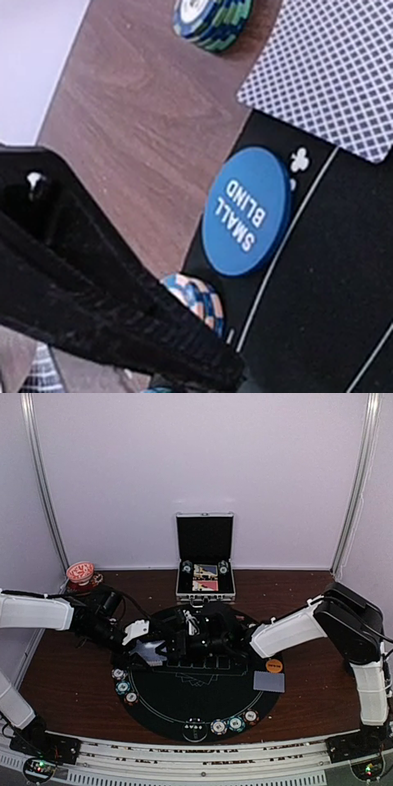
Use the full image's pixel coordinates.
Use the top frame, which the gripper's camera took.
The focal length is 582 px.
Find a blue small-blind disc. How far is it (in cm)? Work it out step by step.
Location: (248, 212)
Edges: (231, 278), (263, 147)
Size in pixels = √((263 - 231)² + (278 - 147)²) = 135 px
Actual size ≈ 5.0 cm
Distance from the camera = focal length × actual size / size in pixels = 582 × 5.0 / 135 = 21.6 cm
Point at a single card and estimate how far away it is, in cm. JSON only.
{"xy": [347, 62], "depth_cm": 18.6}
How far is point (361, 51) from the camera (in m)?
0.182
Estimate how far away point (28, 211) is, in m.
0.130
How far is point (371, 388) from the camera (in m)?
0.152
